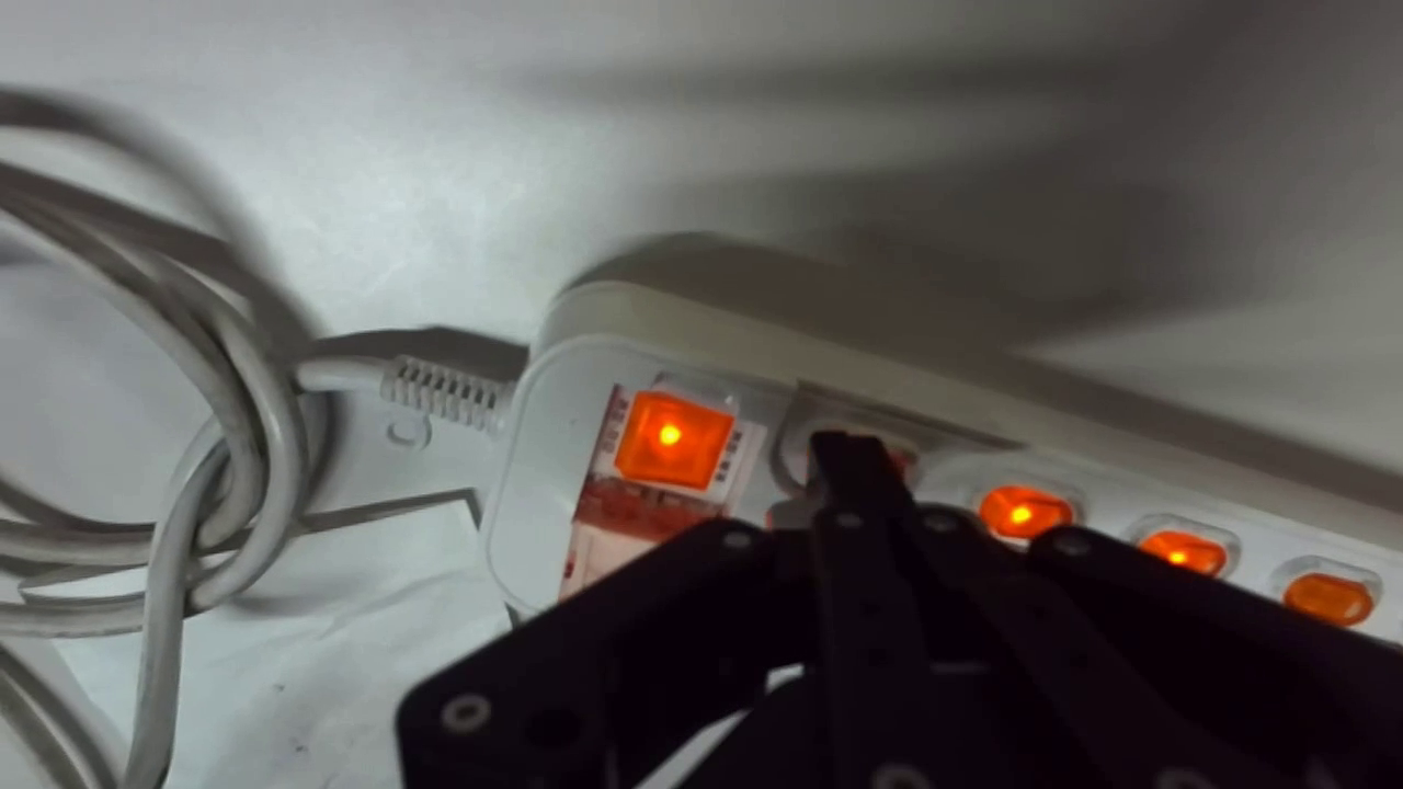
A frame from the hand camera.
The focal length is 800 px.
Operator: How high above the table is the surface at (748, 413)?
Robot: 1.4 in
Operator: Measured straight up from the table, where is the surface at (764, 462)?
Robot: 1.4 in
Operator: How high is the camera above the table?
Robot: 7.3 in
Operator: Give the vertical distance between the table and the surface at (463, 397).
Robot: 0.7 in
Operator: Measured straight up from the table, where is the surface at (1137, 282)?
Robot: 0.0 in
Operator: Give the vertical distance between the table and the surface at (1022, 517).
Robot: 1.5 in
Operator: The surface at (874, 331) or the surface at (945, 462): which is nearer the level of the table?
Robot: The surface at (874, 331)
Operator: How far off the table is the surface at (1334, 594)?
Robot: 1.5 in
